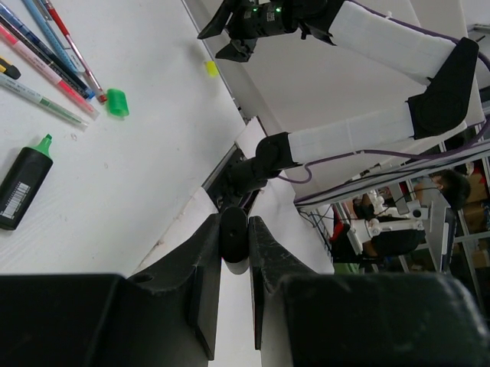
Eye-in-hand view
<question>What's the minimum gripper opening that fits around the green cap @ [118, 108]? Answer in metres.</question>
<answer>About 0.024 m</answer>
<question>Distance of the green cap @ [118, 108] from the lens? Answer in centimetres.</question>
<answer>About 38.9 cm</answer>
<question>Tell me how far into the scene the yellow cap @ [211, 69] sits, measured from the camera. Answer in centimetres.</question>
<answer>About 68.4 cm</answer>
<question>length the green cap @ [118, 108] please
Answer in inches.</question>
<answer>About 1.4 in</answer>
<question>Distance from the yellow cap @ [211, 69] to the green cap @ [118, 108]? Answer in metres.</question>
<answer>About 0.351 m</answer>
